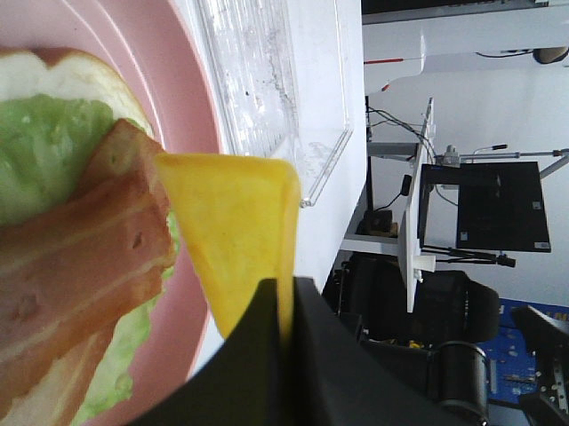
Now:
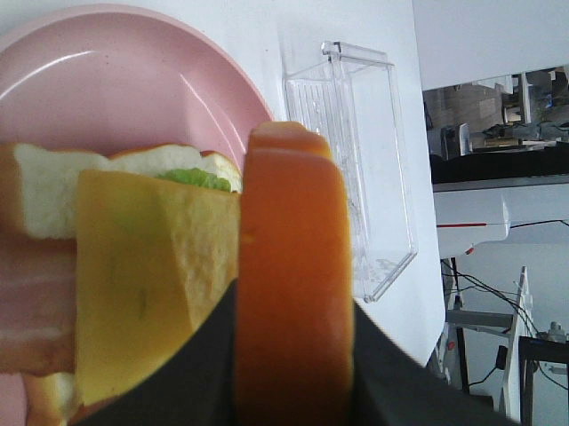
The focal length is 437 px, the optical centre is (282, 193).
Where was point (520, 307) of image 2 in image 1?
[425, 137]
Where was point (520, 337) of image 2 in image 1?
[423, 165]
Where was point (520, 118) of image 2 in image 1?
out of view
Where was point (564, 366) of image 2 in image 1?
[455, 185]
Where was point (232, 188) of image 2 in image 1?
[115, 112]
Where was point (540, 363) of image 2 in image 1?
[437, 185]
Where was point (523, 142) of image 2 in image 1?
out of view
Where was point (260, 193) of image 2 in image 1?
moved
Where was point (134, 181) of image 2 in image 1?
out of view
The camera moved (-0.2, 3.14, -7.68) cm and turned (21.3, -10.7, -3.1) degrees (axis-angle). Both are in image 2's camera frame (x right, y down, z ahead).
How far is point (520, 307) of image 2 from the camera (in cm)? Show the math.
Match in image 1: (425, 137)
Lens distortion: small
Without the rotation = (425, 137) rotated by (-21.3, 10.7, 3.1) degrees = (527, 316)
Parallax in y = 316 - 307 = 9 px, too small to triangulate
Depth ~ 212.1 cm
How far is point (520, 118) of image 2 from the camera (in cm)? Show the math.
Match in image 1: out of view, so can't triangulate
Depth ~ 367.8 cm
